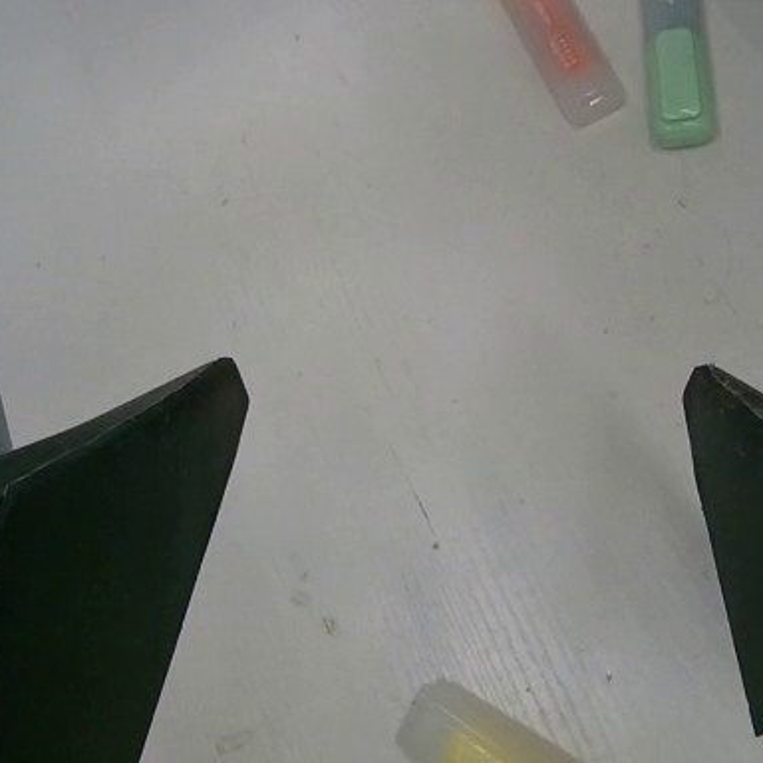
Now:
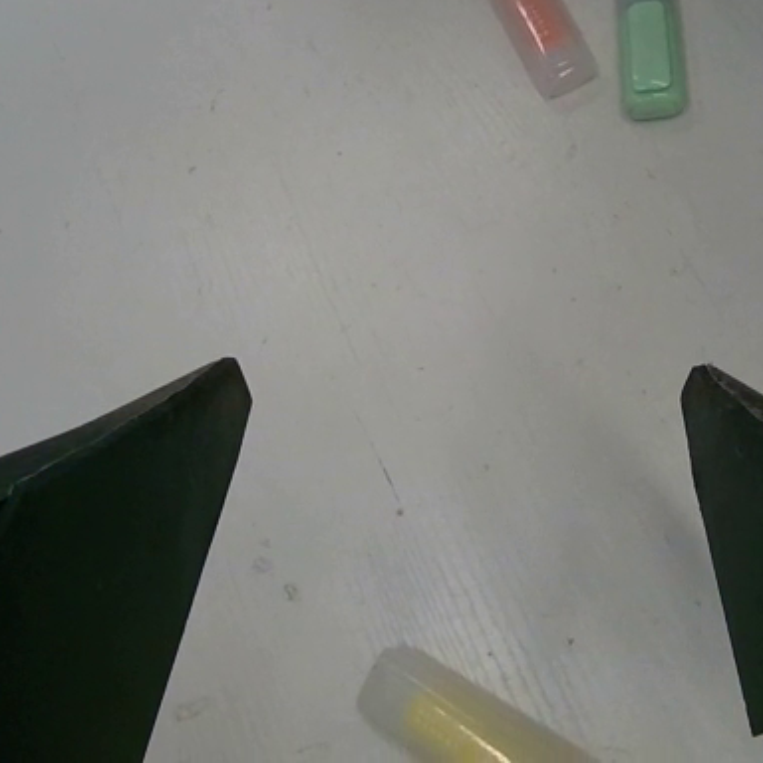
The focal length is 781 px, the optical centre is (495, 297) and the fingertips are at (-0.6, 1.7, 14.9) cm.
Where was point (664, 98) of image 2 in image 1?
[694, 127]
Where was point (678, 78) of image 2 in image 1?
[707, 106]
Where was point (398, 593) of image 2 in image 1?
[435, 627]
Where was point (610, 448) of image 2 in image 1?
[646, 480]
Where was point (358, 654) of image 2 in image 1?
[397, 688]
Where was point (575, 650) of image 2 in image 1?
[613, 686]
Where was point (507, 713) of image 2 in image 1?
[546, 748]
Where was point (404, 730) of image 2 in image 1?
out of view
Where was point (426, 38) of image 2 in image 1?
[453, 68]
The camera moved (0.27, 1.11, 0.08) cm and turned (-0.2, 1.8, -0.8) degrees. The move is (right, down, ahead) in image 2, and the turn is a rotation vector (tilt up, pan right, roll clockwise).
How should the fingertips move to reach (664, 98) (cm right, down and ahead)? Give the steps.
Same point in image 1: (694, 127)
Lens distortion: small
Without the rotation = (694, 127) rotated by (0.2, -1.8, 0.8) degrees = (671, 128)
Disparity in y = 128 - 98 = 30 px
Pixels from centre = 128 - 297 = -169 px
Depth = (focal length * move down - pixels from centre * move ahead) / disparity = (781 * 1.11 - (-169) * 0.08) / 30 = (866.91 - (-13.52)) / 30 = 880.43 / 30 = 29.3 cm
Right of the camera = (x - centre x) * depth / focal length = (664 - 495) * 29.3 / 781 = 6.3 cm
Down from the camera = (y - centre y) * depth / focal length = (98 - 297) * 29.3 / 781 = -7.5 cm
Offset = (right, down, depth) - fingertips = (6.3, -7.5, 29.3) - (-0.6, 1.7, 14.9) = (6.9, -9.2, 14.4) cm
Would closing now pinch that exact spot? no
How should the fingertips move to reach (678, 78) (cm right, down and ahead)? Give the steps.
Same point in image 1: (707, 106)
Lens distortion: small
Without the rotation = (707, 106) rotated by (0.2, -1.8, 0.8) degrees = (684, 107)
Disparity in y = 107 - 78 = 29 px
Pixels from centre = 107 - 297 = -190 px
Depth = (focal length * move down - pixels from centre * move ahead) / disparity = (781 * 1.11 - (-190) * 0.08) / 29 = (866.91 - (-15.2)) / 29 = 882.11 / 29 = 30.4 cm
Right of the camera = (x - centre x) * depth / focal length = (678 - 495) * 30.4 / 781 = 7.1 cm
Down from the camera = (y - centre y) * depth / focal length = (78 - 297) * 30.4 / 781 = -8.5 cm
Offset = (right, down, depth) - fingertips = (7.1, -8.5, 30.4) - (-0.6, 1.7, 14.9) = (7.7, -10.2, 15.5) cm
Would closing now pinch that exact spot? no
